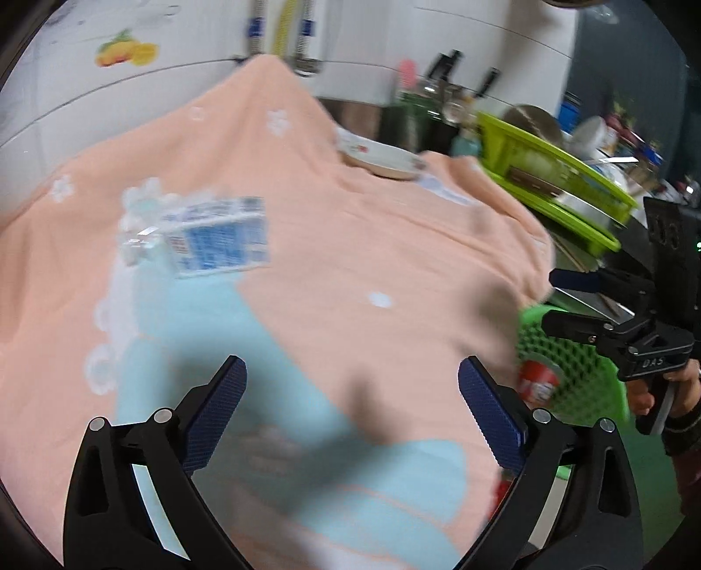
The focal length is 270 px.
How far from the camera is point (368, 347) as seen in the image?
223 mm

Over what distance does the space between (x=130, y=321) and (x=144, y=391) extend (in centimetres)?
8.2

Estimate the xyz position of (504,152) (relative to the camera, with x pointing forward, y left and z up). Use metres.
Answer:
(0.431, -0.301, 0.260)

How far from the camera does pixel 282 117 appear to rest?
0.38 meters

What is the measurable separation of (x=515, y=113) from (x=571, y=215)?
25.8 centimetres

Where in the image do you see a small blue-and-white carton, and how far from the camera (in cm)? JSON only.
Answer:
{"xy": [218, 236], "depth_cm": 23.1}

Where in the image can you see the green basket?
[569,373]

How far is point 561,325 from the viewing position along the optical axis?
0.459 feet

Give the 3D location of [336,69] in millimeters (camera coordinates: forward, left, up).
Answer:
(526, 40, 541)

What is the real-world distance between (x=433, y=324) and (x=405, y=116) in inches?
22.80

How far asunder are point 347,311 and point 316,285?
0.139 feet

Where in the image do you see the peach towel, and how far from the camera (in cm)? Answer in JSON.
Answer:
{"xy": [373, 245], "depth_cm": 32.1}

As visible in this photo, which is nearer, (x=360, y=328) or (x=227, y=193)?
(x=360, y=328)

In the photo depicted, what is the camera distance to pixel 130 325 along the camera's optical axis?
0.640 feet

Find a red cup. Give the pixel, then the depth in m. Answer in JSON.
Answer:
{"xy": [536, 381], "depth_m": 0.330}

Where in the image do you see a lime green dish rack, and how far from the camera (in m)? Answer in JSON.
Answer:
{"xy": [557, 175], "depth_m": 0.396}

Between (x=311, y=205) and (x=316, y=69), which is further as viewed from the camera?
(x=316, y=69)

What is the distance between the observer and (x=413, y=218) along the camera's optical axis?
1.190 feet

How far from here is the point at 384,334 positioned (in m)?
0.23

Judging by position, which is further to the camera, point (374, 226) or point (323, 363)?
point (374, 226)

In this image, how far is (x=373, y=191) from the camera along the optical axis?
0.41m

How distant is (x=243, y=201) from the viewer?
0.24m
